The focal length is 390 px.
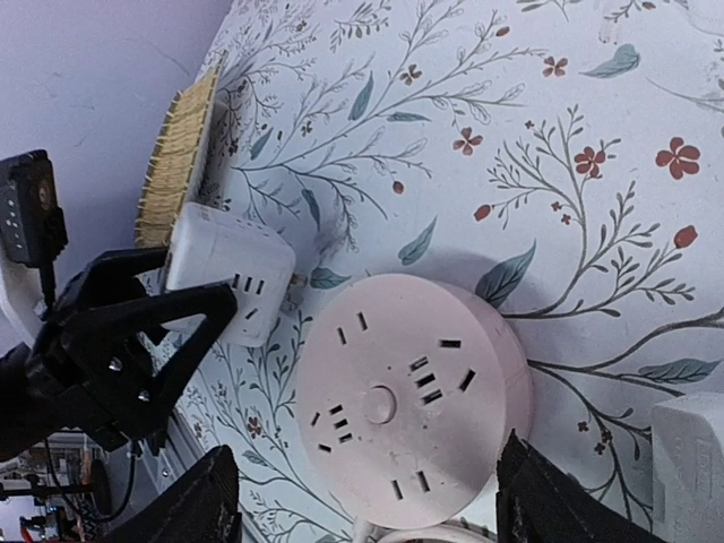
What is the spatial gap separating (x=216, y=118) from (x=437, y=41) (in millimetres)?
274

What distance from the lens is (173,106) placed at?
1.327 ft

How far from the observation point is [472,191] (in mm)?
161

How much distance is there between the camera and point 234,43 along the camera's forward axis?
0.40 metres

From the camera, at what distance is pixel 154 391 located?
0.517ft

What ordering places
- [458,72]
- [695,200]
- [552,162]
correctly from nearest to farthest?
[695,200] → [552,162] → [458,72]

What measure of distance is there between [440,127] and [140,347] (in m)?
0.21

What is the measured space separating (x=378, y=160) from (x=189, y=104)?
1.000ft

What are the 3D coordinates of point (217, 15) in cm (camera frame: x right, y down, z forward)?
(-24.1, -41.8, 51.0)

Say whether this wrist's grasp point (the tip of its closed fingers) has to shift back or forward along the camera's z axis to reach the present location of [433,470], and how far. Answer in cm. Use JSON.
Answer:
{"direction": "forward", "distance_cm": 2.5}

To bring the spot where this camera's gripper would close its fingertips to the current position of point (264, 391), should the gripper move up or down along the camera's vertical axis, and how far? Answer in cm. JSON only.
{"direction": "down", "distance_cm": 2.7}

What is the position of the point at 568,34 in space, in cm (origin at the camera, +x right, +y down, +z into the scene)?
(9.3, -10.6, 13.6)

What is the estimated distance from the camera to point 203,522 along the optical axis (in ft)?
0.23

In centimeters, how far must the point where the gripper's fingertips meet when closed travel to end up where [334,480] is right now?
6.6

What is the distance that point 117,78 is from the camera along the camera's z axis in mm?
445

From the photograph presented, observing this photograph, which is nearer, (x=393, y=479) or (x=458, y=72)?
(x=393, y=479)

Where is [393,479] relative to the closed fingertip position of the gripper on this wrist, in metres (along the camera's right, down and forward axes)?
(0.009, 0.025, 0.034)

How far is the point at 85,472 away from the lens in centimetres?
59.0

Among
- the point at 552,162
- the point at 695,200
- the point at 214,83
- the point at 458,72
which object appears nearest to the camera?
the point at 695,200

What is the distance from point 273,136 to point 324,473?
0.24m

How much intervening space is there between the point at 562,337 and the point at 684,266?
5.2 cm

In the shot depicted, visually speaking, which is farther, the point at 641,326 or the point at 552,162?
the point at 552,162

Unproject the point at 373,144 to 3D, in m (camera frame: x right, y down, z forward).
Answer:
(0.005, -0.069, 0.206)

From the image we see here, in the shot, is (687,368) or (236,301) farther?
(236,301)

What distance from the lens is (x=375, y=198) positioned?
198 millimetres

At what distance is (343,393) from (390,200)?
0.314 ft

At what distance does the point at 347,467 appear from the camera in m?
0.14
